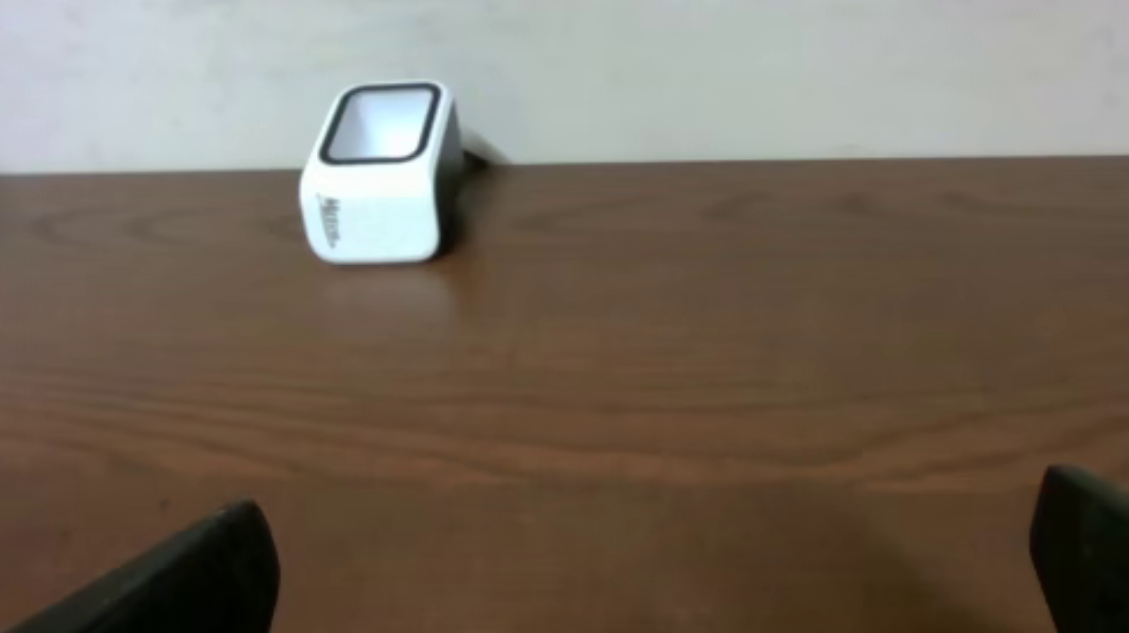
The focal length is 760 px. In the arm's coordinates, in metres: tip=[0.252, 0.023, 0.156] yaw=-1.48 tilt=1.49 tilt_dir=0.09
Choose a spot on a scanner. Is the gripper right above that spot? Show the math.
Scanner: at (381, 175)
Where the gripper would land: below the image
Error right in the image ≈ -0.160 m
Error up in the image ≈ 0.368 m
Image right, in the arm's axes = (cos(yaw), sin(yaw)) = (cos(-1.48), sin(-1.48)) = (0.091, -0.996)
Image up, in the arm's axes = (-sin(yaw), cos(yaw)) = (0.996, 0.091)
Move = error right · image right + error up · image up = -0.160 · (0.091, -0.996) + 0.368 · (0.996, 0.091) = (0.352, 0.193) m
New position = tip + move = (0.252, 0.023) + (0.352, 0.193) = (0.604, 0.216) m
Distance to move = √(0.352² + 0.193²) = 0.401 m
Lined up (within 0.02 m)? 0.401 ≥ 0.02, so no
